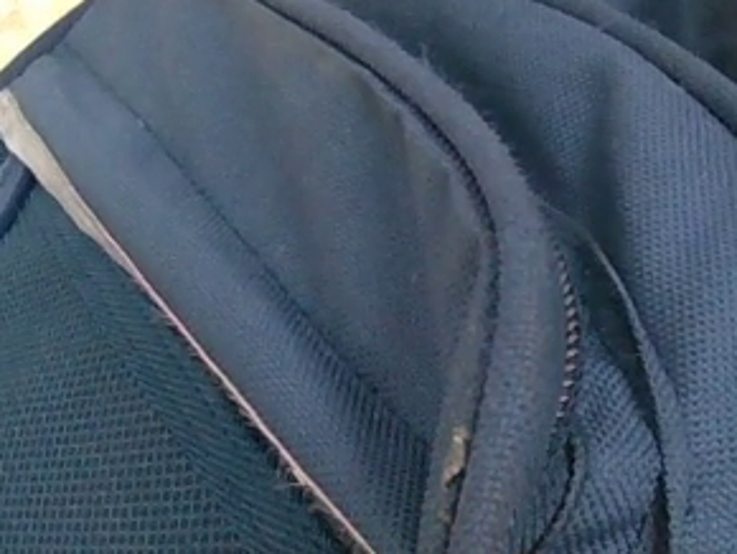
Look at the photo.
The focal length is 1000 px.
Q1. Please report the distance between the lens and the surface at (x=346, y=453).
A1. 4.8 in

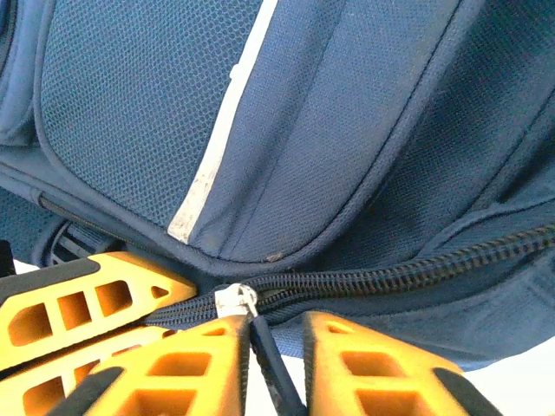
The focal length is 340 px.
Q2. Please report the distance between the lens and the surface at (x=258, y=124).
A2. 4.3 in

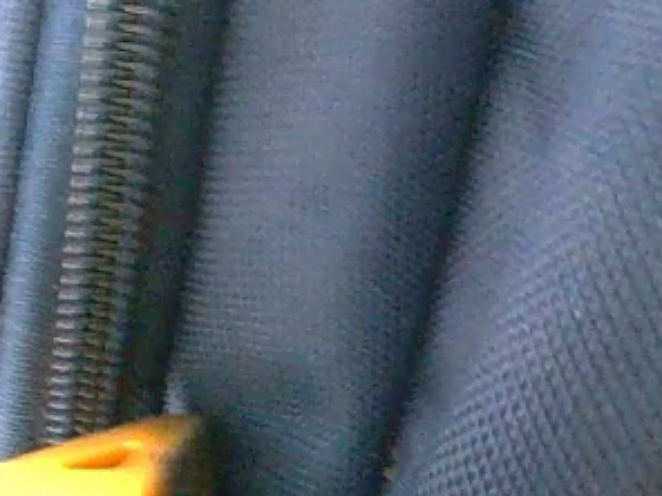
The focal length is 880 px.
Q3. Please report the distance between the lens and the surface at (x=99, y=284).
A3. 3.7 in

